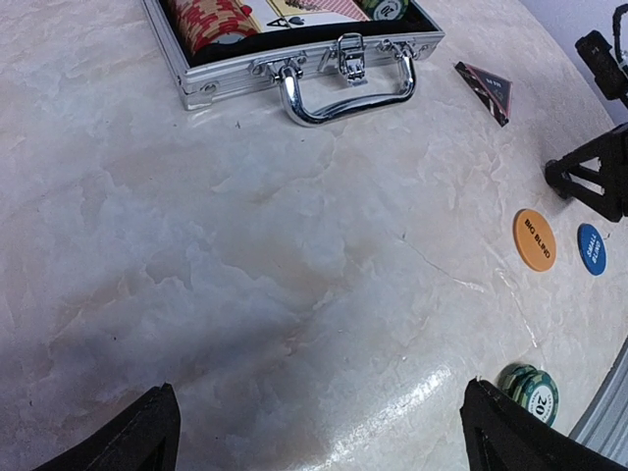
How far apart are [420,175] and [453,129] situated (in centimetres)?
6.1

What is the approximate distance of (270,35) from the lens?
0.177 m

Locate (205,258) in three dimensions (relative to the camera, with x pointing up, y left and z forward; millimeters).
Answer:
(-11, 53, 161)

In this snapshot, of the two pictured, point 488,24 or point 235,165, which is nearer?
point 235,165

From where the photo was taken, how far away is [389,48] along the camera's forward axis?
0.695 ft

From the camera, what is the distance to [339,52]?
192 millimetres

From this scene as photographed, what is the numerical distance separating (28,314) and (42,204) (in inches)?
2.28

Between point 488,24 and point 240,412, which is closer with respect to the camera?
point 240,412

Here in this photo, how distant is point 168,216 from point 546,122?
35.8cm

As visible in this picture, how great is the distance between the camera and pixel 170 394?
93 mm

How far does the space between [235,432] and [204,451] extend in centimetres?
1.8

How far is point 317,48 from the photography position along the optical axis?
0.185m

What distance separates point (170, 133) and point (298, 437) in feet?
0.562

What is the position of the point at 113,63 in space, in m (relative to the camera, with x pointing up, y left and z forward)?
(0.113, 0.132, 0.181)

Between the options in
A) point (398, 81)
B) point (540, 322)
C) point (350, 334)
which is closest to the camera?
point (350, 334)

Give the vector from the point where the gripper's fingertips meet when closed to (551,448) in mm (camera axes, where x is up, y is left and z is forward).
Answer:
(6, -48, -43)

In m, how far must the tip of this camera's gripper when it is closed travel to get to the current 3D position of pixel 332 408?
0.068

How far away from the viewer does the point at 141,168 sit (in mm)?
166

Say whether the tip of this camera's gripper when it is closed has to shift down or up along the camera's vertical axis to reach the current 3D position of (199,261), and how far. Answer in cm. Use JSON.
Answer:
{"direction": "up", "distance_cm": 3.9}

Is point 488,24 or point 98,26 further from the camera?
point 488,24

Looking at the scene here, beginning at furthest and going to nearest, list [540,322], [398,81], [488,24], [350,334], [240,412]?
1. [488,24]
2. [398,81]
3. [540,322]
4. [350,334]
5. [240,412]

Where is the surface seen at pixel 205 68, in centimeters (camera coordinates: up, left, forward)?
(8.7, 5.6, 15.9)

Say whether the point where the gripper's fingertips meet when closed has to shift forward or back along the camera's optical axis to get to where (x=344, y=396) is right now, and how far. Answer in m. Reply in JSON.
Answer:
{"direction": "forward", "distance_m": 0.063}

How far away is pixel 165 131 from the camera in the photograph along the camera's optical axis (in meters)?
0.176

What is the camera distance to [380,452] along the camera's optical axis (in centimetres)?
15.1

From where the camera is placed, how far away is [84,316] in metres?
0.135

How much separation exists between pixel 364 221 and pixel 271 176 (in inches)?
2.24
